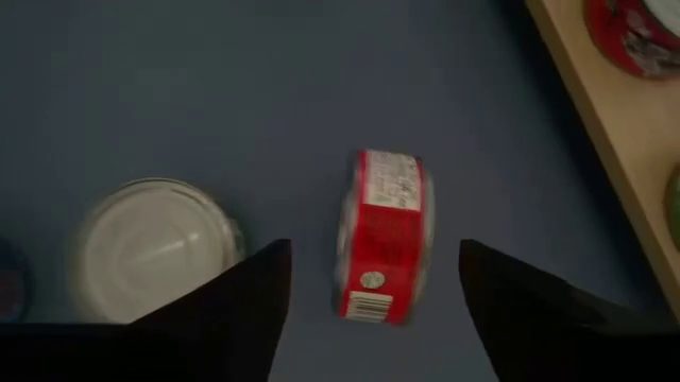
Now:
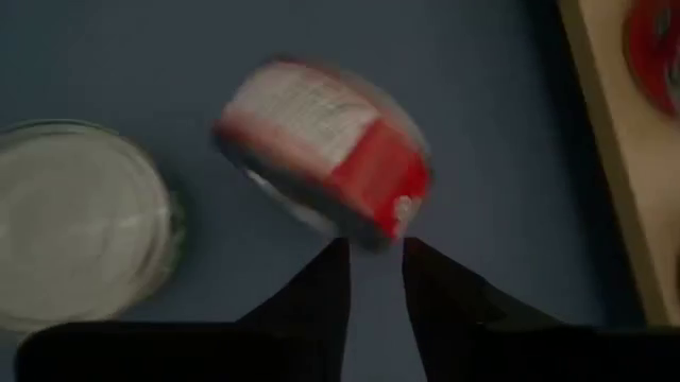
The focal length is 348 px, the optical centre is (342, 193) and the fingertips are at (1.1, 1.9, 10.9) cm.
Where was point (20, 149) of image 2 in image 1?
[124, 203]
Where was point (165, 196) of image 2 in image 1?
[228, 224]
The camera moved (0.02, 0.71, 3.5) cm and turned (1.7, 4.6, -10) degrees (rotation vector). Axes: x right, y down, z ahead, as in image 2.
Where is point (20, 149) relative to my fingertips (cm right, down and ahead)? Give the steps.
Same point in image 1: (124, 203)
Lens distortion: small
Corrected for the turn = (124, 203) rotated by (-1.7, -4.6, 10) degrees = (84, 171)
Disparity in x = 84 - 20 = 64 px
Pixels from centre = 84 - 342 = -258 px
Depth = (focal length · move right - pixels from centre · move ahead) / disparity = (348 · 0.02 - (-258) · 3.5) / 64 = (6.96 - (-903)) / 64 = 909.96 / 64 = 14.2 cm
Right of the camera ≈ -13.3 cm
Down from the camera ≈ -1.8 cm
Offset = (right, down, depth) - fingertips = (-13.3, -1.8, 14.2) - (1.1, 1.9, 10.9) = (-14.4, -3.7, 3.3) cm
Is that point where the fingertips would close? no
